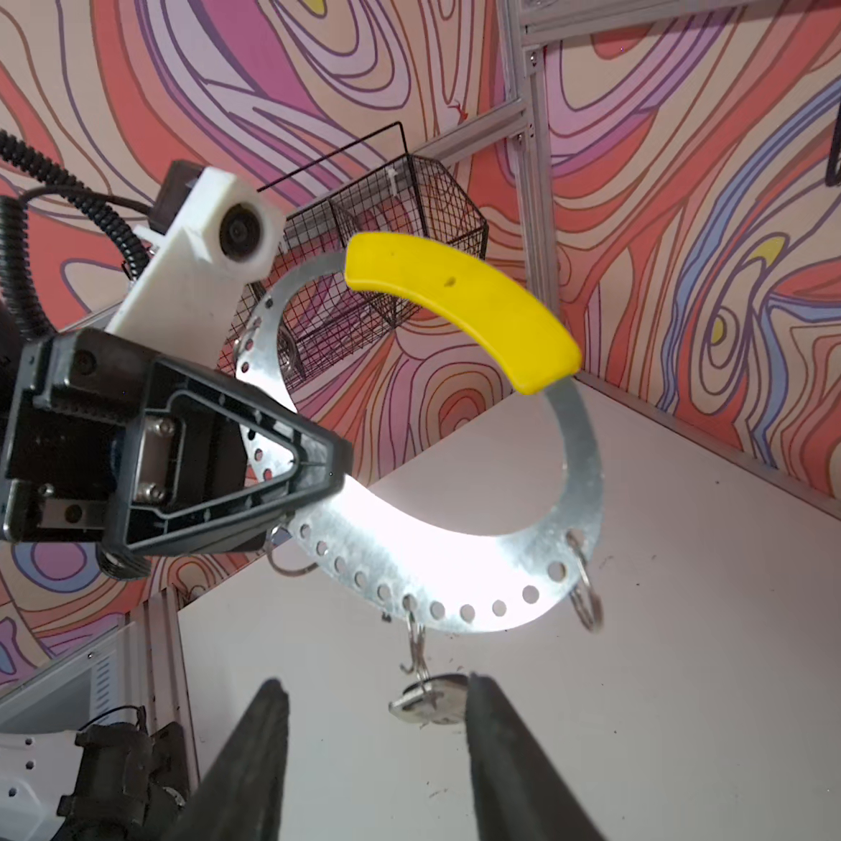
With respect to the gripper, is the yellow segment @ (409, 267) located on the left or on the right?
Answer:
Right
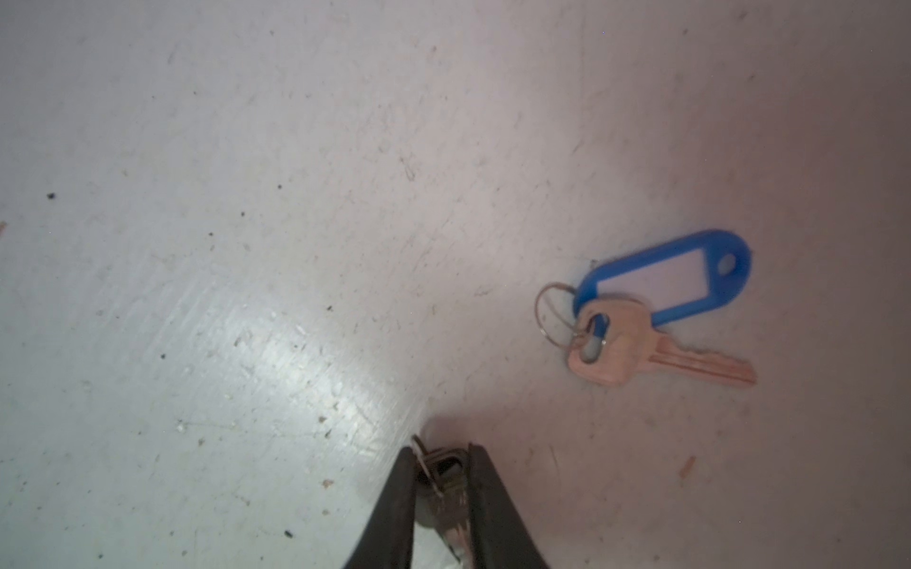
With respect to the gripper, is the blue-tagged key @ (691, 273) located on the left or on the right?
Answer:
Right
